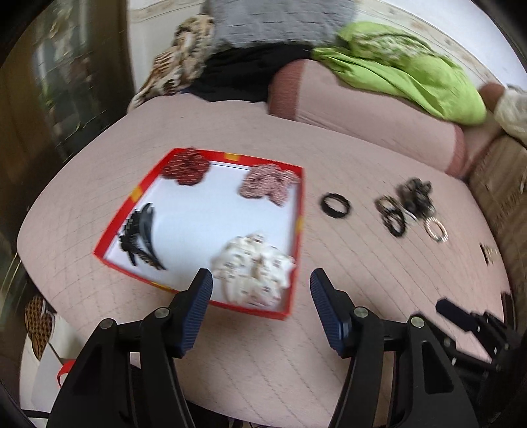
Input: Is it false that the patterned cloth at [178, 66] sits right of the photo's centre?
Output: Yes
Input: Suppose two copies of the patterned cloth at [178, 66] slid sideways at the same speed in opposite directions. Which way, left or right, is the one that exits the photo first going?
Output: Left
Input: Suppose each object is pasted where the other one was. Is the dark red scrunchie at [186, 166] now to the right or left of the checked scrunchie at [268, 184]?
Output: Right
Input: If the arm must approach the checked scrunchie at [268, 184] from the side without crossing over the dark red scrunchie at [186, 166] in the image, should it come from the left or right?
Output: Right
